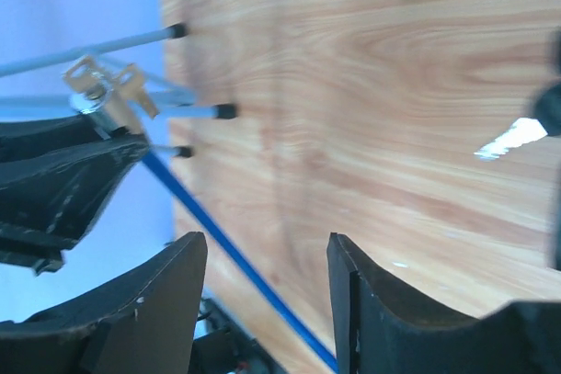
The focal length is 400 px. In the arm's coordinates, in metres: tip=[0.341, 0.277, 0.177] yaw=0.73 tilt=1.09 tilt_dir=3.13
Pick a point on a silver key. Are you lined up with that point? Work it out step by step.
Silver key: pixel (526, 130)
Going straight down, the gripper lands at: (492, 184)
Error right in the image ≈ 0.017 m
Error up in the image ≈ 0.033 m
Image right, in the arm's axes = (cos(yaw), sin(yaw)) = (cos(0.73), sin(0.73)) = (0.745, 0.667)
Image up, in the arm's axes = (-sin(yaw), cos(yaw)) = (-0.667, 0.745)
Move = error right × image right + error up × image up = 0.017 × (0.745, 0.667) + 0.033 × (-0.667, 0.745) = (-0.009, 0.036) m
Goal = tip + move = (0.341, 0.277) + (-0.009, 0.036) = (0.332, 0.313) m
Distance to move = √((-0.009)² + 0.036²) = 0.037 m
Lined up (within 0.02 m)? 0.037 ≥ 0.02, so no
